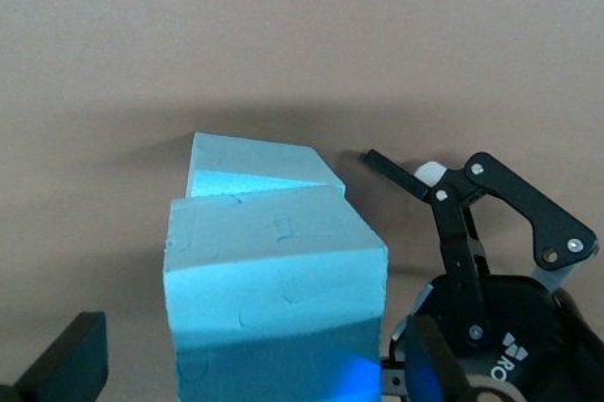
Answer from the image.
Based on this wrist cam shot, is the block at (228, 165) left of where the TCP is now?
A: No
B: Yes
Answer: B
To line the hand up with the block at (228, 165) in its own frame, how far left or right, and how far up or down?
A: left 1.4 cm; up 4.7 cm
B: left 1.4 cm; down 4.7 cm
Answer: A
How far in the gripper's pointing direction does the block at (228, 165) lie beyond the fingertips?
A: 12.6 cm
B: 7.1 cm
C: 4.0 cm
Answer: C
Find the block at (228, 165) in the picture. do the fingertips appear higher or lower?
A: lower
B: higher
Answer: A
